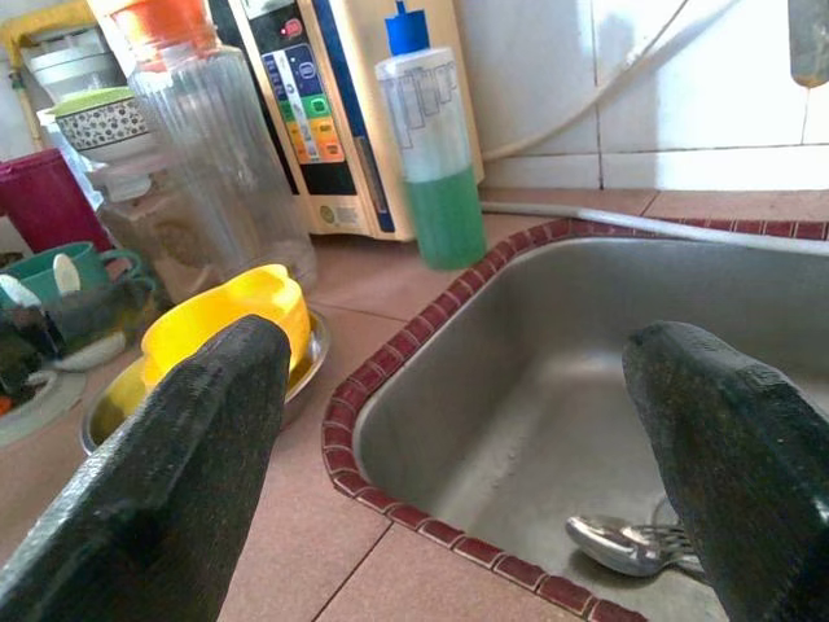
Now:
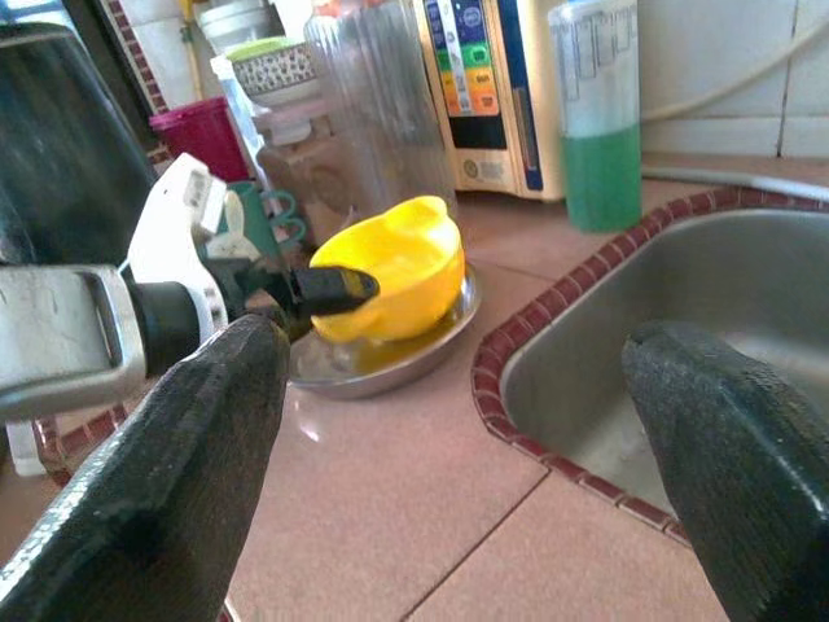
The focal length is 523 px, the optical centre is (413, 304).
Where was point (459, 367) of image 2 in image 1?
[308, 423]
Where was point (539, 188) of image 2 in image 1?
[391, 230]
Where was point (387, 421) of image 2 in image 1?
hidden
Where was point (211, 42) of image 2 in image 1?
[47, 89]
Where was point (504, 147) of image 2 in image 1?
[354, 192]
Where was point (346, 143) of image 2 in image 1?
[189, 197]
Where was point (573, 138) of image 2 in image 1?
[412, 182]
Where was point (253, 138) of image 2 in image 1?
[92, 193]
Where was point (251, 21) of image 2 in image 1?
[92, 67]
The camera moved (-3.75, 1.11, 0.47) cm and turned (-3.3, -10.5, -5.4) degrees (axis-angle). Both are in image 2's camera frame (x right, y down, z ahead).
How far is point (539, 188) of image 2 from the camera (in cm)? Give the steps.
In image 1: (391, 230)
Lens distortion: small
Corrected for the turn = (391, 230) rotated by (3.3, 10.5, 5.4) degrees = (496, 201)
Shift in x = 496 - 539 = -43 px
Pixels from centre = 496 - 413 = 83 px
Depth = (focal length * move right - pixels from centre * move ahead) / shift = (523 * (-3.75) - 83 * 0.47) / (-43) = (-1961.25 - 39.01) / (-43) = -2000.26 / (-43) = 46.5 cm
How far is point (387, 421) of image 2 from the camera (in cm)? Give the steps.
In image 1: hidden, so can't triangulate
Depth by eye: about 29.9 cm
